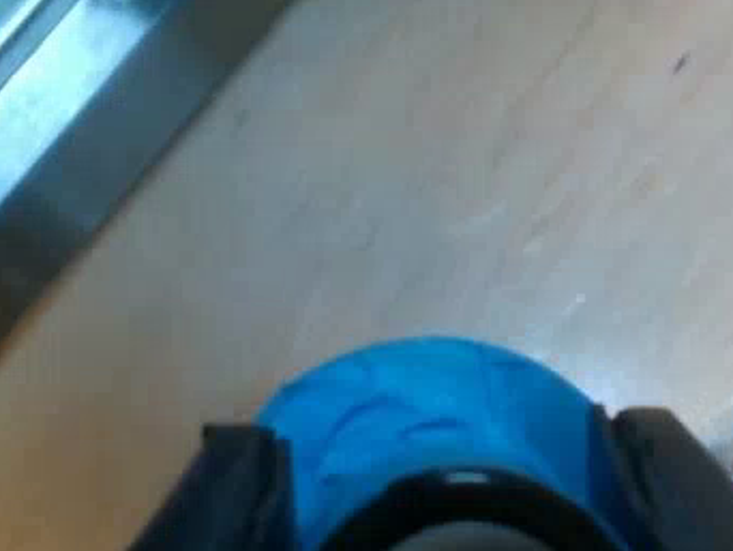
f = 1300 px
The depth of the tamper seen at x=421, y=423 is 0.128 m.
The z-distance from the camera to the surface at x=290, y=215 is 0.252 m.
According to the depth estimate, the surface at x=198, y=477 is 0.105 m from the camera.
